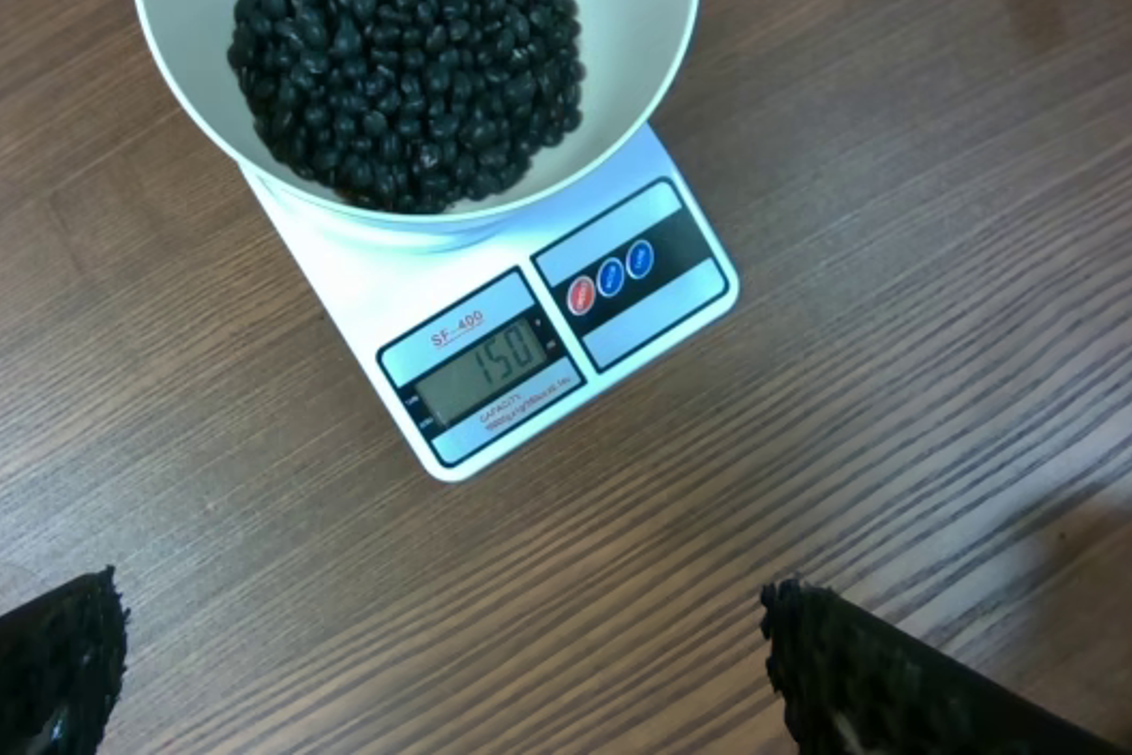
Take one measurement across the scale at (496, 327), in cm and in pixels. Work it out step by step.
Physical size ≈ 15.0 cm
Edges: (345, 337), (660, 144)
Size in pixels = √((660 - 345)² + (337 - 144)²) = 369 px
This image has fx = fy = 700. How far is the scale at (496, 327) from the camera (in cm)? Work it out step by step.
Depth = focal length × physical size / size in pixels = 700 × 15.0 / 369 = 28.5 cm
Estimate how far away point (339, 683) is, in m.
0.285
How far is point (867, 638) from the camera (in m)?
0.078
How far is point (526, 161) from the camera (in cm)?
25.9
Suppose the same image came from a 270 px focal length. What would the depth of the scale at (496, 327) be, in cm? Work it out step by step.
Depth = focal length × physical size / size in pixels = 270 × 15.0 / 369 = 11.0 cm
